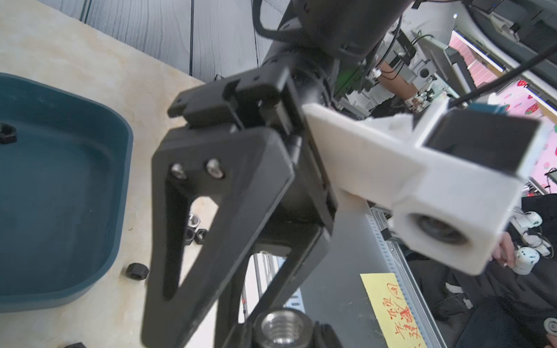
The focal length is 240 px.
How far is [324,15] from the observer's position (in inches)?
5.24

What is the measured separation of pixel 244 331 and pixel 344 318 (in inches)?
16.79

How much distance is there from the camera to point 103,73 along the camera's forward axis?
0.440 meters

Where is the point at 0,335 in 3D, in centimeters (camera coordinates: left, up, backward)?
(24.3, -13.2, -19.7)

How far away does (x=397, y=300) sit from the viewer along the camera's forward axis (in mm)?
554

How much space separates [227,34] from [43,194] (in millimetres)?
543

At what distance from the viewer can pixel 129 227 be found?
31.0cm

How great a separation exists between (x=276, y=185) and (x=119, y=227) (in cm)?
23.5

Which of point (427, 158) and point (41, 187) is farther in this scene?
point (41, 187)

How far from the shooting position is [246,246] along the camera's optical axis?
0.283 feet

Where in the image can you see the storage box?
(120, 158)

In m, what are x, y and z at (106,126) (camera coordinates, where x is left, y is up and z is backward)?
(0.240, 0.060, -0.338)

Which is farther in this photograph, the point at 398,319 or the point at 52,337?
the point at 398,319

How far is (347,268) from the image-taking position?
52.1 cm

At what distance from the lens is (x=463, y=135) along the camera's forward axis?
8.1 cm

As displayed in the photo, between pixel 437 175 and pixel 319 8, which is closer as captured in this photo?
pixel 437 175

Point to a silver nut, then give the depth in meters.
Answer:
[282, 343], 0.083 meters

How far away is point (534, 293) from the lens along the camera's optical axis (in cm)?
61.3

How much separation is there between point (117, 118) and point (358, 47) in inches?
12.58
